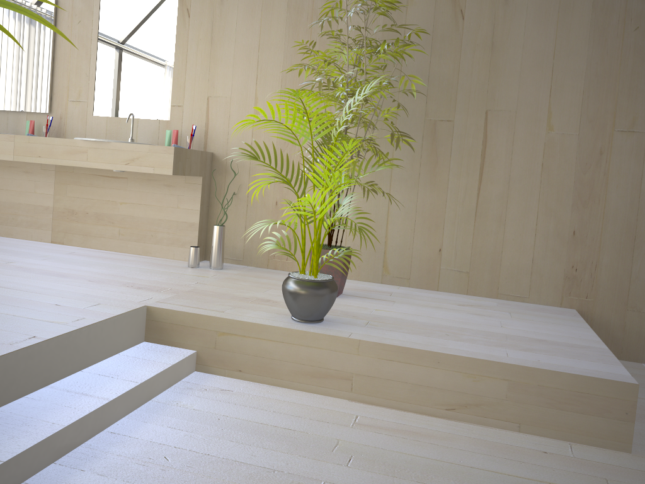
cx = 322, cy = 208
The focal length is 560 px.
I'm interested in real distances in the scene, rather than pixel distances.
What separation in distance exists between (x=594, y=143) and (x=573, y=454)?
1.95 m

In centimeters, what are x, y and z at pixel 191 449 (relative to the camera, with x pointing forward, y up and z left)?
(183, -79, 43)

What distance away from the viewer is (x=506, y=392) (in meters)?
2.18

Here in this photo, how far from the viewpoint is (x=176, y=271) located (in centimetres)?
348

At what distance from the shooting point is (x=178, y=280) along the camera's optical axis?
3233 millimetres

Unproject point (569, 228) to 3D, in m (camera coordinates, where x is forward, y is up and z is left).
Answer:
(3.36, -0.12, -1.49)

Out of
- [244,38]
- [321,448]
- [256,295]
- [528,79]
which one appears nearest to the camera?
[321,448]

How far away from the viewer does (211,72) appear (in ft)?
12.9

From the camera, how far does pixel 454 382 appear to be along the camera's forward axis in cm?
223

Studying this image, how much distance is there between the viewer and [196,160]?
374 centimetres

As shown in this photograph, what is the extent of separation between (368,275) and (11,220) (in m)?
2.77

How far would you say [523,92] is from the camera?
341 centimetres

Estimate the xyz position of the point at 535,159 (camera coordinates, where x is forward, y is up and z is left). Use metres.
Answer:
(3.40, 0.30, -1.30)

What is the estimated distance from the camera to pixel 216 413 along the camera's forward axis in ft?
6.94

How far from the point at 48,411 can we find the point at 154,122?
104 inches

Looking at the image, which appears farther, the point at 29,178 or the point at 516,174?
the point at 29,178

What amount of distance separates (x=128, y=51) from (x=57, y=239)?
4.88ft

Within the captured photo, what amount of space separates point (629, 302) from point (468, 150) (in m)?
1.30

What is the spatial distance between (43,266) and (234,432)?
1.92 meters

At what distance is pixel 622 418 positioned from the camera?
2.08 meters

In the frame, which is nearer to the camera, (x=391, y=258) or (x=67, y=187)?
(x=391, y=258)

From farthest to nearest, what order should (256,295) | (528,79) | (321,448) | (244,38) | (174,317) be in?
(244,38), (528,79), (256,295), (174,317), (321,448)

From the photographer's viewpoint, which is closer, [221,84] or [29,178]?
[221,84]
